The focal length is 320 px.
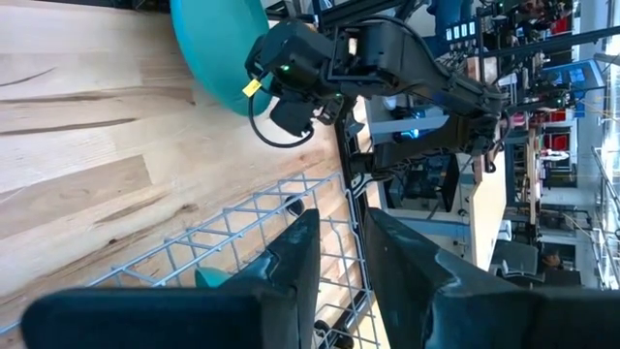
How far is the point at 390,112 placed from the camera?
2.742 m

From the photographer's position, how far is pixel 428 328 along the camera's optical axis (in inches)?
2.40

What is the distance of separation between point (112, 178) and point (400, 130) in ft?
6.770

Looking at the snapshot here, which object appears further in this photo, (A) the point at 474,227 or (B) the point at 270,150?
(A) the point at 474,227

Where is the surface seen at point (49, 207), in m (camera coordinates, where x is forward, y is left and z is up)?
(0.338, 0.280, -0.039)

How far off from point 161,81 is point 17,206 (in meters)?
0.219

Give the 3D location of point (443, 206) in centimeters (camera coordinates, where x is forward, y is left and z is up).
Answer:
(242.4, -103.7, -26.3)

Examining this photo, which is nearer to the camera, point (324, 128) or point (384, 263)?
point (384, 263)

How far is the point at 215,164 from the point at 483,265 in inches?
87.43

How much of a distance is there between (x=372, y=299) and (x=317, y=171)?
0.472 meters

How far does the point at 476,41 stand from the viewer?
197.4 cm

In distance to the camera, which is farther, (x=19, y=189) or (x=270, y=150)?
(x=270, y=150)

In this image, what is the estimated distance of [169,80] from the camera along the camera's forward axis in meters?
0.446

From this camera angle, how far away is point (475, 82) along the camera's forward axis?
1.378 feet

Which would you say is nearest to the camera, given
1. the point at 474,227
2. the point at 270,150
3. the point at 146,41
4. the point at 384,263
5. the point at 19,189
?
the point at 384,263

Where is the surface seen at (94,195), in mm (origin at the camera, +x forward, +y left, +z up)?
(371, 254, -28)

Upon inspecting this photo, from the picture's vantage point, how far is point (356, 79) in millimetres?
356

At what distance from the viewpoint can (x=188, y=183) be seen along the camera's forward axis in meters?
0.469

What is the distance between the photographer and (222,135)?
0.519m

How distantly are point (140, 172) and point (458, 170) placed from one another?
2.586m

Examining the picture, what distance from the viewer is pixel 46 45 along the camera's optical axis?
1.105 ft

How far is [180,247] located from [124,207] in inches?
3.95

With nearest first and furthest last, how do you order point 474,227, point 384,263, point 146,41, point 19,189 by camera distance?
point 384,263, point 19,189, point 146,41, point 474,227
